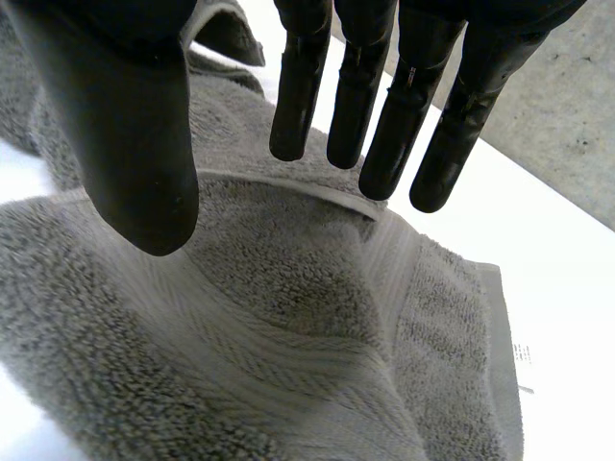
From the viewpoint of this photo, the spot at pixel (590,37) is twenty-one inches away.
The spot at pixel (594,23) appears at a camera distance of twenty-one inches.
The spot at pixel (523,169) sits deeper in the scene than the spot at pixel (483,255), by eight inches.
